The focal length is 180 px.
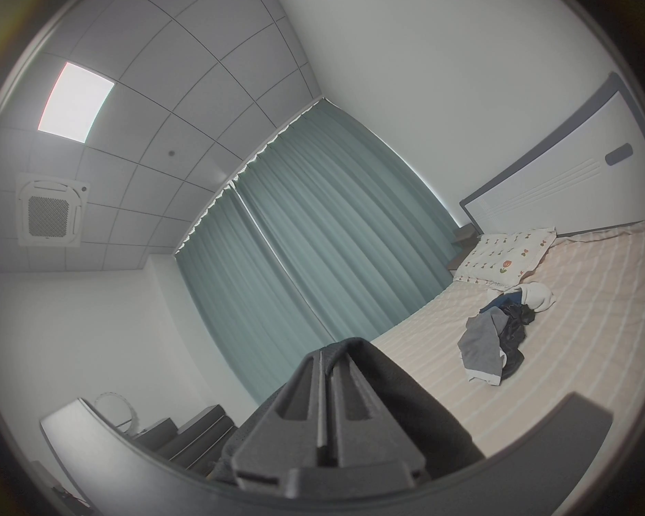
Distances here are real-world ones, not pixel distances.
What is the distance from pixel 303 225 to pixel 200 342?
7.056ft

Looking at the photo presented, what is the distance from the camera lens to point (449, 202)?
1.376 meters

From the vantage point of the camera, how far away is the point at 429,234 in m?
1.570

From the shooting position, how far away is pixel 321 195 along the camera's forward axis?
72.66 inches

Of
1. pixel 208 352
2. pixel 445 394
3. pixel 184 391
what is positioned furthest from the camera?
pixel 208 352

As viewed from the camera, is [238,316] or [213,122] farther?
[238,316]

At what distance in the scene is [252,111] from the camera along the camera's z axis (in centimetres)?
153.5

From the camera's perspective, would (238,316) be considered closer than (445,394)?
No

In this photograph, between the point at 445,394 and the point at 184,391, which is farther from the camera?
the point at 184,391

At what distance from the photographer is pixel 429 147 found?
3.617 ft

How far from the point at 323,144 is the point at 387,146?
0.729 meters

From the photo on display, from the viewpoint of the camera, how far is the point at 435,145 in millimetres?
1035

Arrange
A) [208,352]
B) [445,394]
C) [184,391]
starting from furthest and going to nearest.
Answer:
[208,352], [184,391], [445,394]

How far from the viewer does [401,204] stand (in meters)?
1.640

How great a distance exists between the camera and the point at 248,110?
150.7 centimetres

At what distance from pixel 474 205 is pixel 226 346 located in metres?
3.185

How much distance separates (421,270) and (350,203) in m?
0.970

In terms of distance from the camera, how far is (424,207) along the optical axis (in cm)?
158.3

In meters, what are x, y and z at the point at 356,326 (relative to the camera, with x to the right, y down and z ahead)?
(0.351, 0.704, 1.739)

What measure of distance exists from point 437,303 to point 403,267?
0.559 meters

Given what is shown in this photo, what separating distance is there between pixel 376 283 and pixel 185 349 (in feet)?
8.254

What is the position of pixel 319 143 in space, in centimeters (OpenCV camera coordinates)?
(-2.8, -133.4, 185.8)

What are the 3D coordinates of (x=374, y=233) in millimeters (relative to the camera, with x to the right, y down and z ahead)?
(508, -244, 1706)
